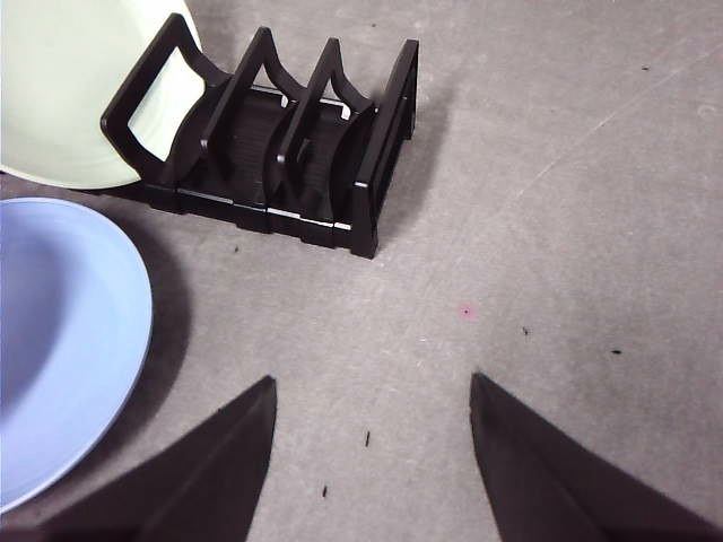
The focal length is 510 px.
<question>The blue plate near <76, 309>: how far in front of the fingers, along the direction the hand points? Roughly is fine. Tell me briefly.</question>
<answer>18 cm or so.</answer>
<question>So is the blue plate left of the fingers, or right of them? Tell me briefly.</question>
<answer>The answer is left.</answer>
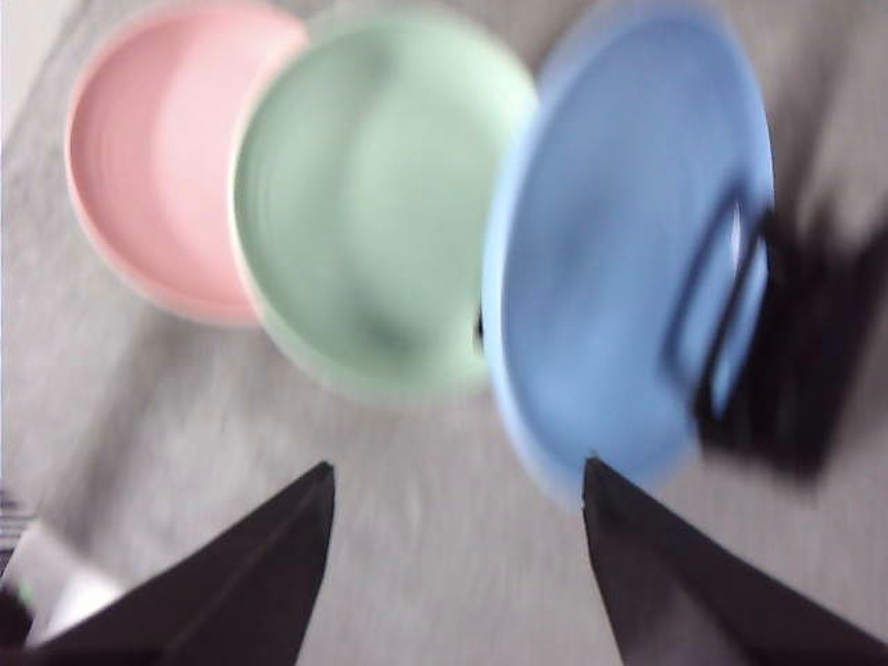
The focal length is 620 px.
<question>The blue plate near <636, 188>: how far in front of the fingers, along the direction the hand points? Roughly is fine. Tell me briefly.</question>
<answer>16 cm or so.</answer>
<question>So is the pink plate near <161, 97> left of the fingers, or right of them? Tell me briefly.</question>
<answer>The answer is left.</answer>
